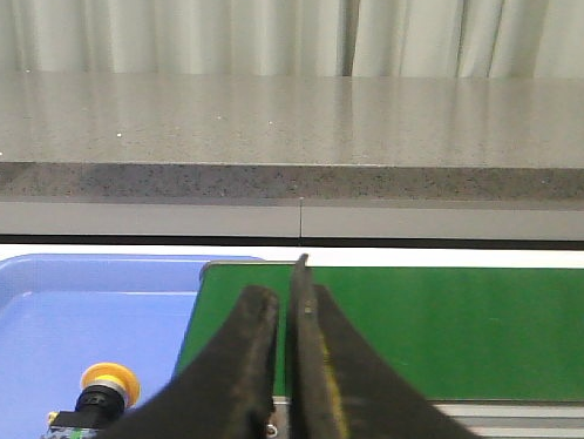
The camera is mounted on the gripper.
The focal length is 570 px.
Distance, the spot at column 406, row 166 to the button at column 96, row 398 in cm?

37.8 centimetres

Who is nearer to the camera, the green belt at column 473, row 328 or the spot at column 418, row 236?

The green belt at column 473, row 328

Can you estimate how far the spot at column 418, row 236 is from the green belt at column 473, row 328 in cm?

27.0 centimetres

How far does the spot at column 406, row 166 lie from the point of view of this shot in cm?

60.0 centimetres

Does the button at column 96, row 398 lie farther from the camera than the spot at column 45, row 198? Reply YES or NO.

NO

